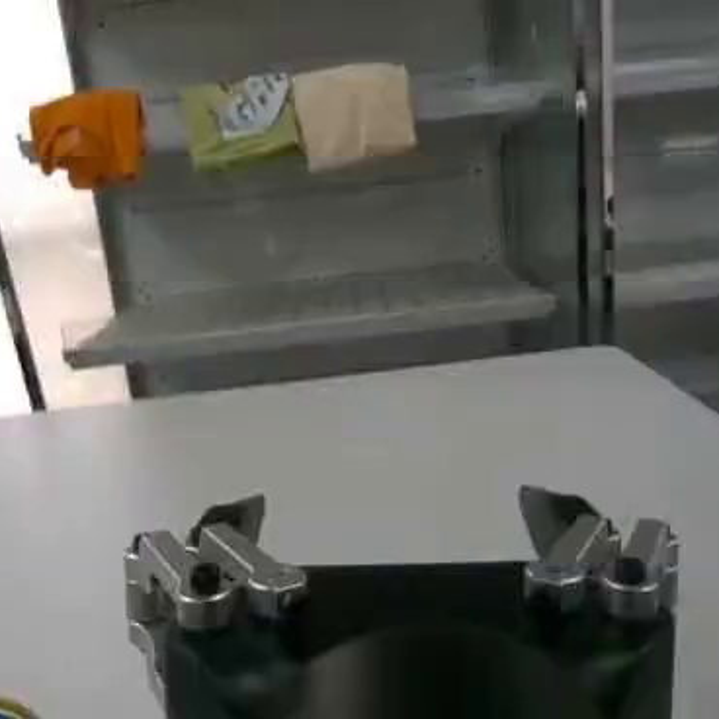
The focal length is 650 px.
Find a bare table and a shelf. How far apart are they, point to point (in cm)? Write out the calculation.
Bare table: pixel (40, 508), depth ~ 44.8 cm
Shelf: pixel (315, 313), depth ~ 123.7 cm
Difference in the image plane ~ 23.5 cm
Depth difference = 123.7 - 44.8 = 78.9 cm
Straight-line distance = sqrt(difference in the image plane**2 + depth difference**2) = sqrt(23.5**2 + 78.9**2) = 82.3 cm
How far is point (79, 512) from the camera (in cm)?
43.5
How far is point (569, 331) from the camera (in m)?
1.153
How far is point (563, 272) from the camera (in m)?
1.148
